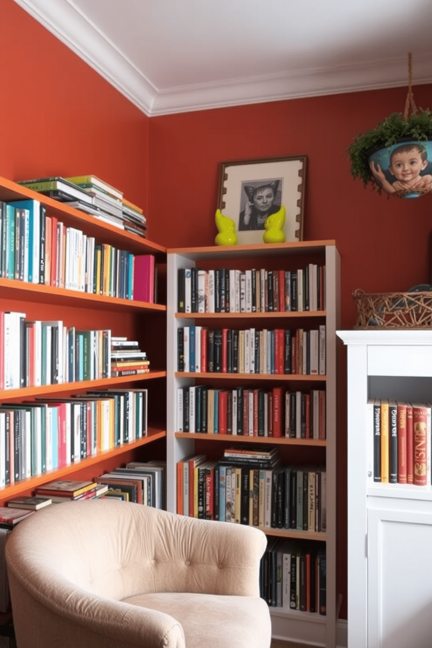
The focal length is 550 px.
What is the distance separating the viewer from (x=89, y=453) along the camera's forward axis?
2189mm

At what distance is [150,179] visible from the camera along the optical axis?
321cm

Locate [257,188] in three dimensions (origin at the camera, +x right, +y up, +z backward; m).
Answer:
(0.22, 0.72, -2.95)

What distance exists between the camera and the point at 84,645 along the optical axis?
1370 mm

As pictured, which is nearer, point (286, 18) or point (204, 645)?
point (204, 645)

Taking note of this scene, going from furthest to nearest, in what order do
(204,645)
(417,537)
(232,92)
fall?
(232,92) > (417,537) > (204,645)

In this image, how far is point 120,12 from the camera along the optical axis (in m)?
2.33

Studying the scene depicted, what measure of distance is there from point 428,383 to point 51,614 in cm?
193

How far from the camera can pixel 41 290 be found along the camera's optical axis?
5.94ft

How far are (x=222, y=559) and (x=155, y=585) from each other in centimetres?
26

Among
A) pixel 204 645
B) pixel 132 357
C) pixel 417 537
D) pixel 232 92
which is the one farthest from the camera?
pixel 232 92

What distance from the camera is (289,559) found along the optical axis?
8.57 ft

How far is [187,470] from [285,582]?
70 cm

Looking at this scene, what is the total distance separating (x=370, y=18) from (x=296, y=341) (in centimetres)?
144

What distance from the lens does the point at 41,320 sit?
2219 millimetres

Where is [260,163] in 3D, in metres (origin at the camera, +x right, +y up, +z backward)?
(0.24, 0.86, -2.97)

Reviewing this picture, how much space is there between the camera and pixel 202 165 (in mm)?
3102

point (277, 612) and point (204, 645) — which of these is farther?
point (277, 612)

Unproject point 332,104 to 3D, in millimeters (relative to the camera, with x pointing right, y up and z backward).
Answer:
(606, 1136, -2869)

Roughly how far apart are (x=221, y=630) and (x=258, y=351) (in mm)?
1313

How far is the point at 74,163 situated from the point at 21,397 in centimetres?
107

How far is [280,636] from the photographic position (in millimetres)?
2609

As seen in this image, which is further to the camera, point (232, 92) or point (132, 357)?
point (232, 92)
